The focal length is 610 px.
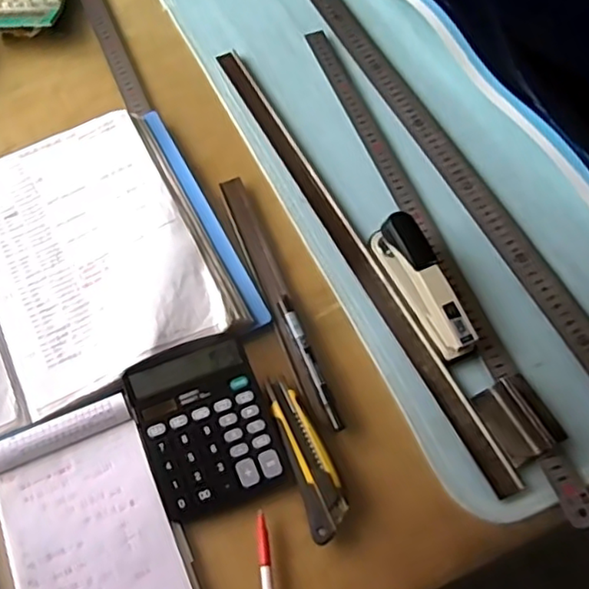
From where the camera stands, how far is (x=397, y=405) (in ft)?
1.992

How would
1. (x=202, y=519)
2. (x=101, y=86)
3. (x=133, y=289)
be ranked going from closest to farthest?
(x=202, y=519) → (x=133, y=289) → (x=101, y=86)

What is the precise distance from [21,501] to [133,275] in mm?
233

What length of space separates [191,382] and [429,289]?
0.240 m

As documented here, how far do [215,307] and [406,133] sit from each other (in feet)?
1.052

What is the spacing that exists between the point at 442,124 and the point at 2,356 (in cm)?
56.6

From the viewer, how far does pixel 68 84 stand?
2.444 feet

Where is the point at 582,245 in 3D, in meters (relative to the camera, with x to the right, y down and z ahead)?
(0.299, -0.053, 0.701)

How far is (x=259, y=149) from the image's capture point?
2.365ft

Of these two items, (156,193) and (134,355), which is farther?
(156,193)

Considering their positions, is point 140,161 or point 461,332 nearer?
point 461,332

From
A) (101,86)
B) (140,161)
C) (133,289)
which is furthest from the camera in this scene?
(101,86)

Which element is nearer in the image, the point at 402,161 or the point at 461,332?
the point at 461,332

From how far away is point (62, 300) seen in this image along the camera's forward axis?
0.593 meters

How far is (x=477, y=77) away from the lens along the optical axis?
758mm

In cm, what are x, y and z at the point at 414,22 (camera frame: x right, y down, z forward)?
(14.7, -34.5, 80.0)

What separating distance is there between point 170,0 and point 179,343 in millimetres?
519

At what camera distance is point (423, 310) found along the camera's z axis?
2.051ft

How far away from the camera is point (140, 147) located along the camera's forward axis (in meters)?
0.674

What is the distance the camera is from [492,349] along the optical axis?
0.627 metres

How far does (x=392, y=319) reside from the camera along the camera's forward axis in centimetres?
62.9

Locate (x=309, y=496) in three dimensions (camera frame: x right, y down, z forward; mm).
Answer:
(11, 175, 543)

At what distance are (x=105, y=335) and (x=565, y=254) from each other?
19.35 inches
